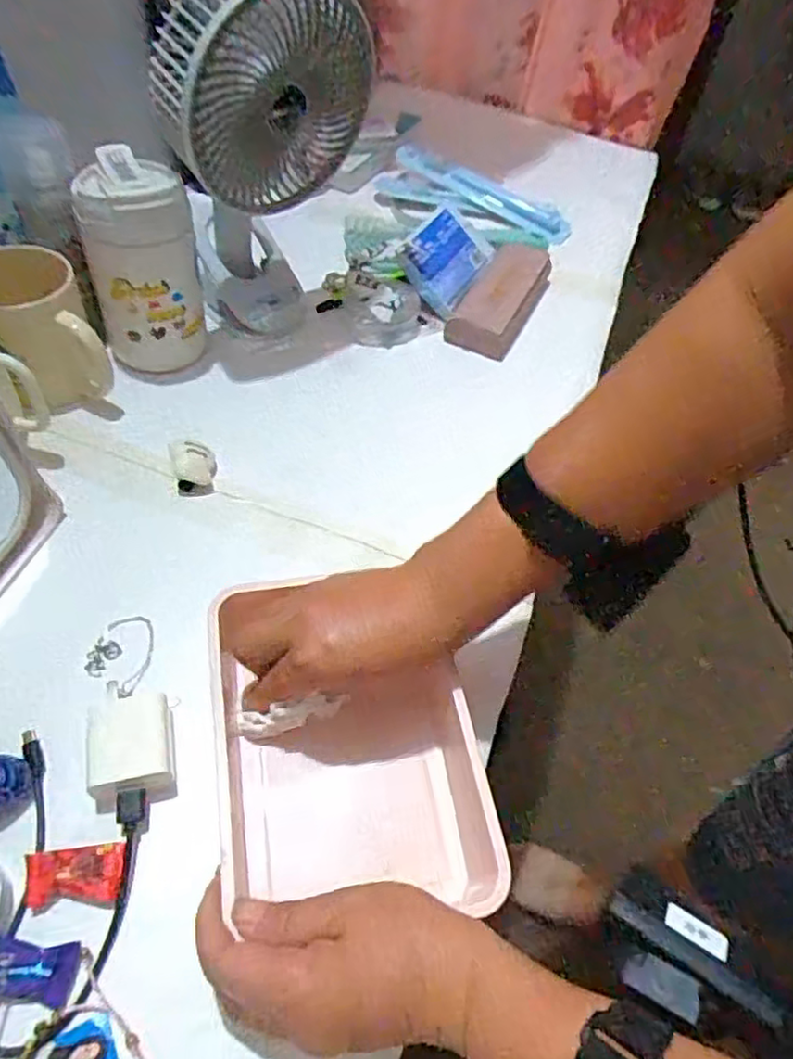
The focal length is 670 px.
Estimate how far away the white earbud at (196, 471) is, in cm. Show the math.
Edges: (193, 441), (193, 496)
Real size ~ 4.3 cm
Apparent size = 496 - 441 = 55 px
Distance = focal length * real size / apparent size = 670 * 4.3 / 55 = 52.4 cm
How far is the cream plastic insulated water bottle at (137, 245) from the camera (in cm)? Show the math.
Edges: (115, 145), (173, 373)
Real size ~ 19.7 cm
Apparent size = sqrt((173 - 115)**2 + (373 - 145)**2) = 235 px
Distance = focal length * real size / apparent size = 670 * 19.7 / 235 = 56.2 cm
